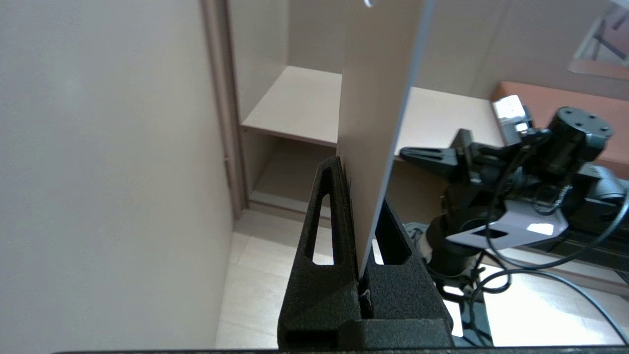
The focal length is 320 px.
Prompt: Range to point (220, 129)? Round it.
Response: Approximately 92 centimetres.

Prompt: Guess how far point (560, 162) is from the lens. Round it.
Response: The camera is 34 centimetres from point (560, 162).

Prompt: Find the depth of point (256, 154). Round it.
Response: 116 centimetres.

